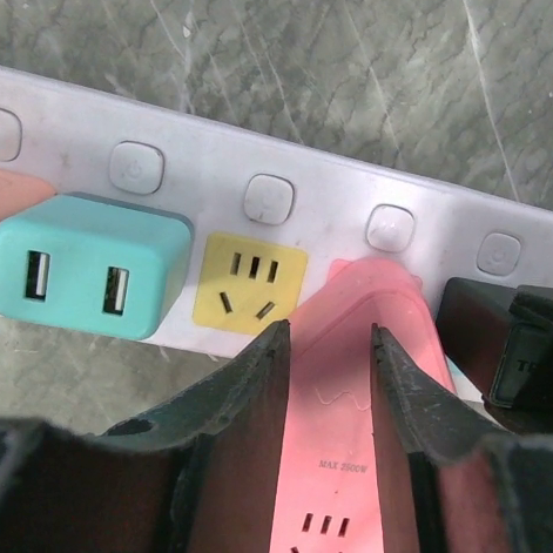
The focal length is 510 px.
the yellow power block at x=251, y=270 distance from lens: 17.1 centimetres
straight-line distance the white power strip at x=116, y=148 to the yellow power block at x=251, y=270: 5.6 centimetres
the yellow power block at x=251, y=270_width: 3.3 centimetres
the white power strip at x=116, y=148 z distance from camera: 15.4 centimetres
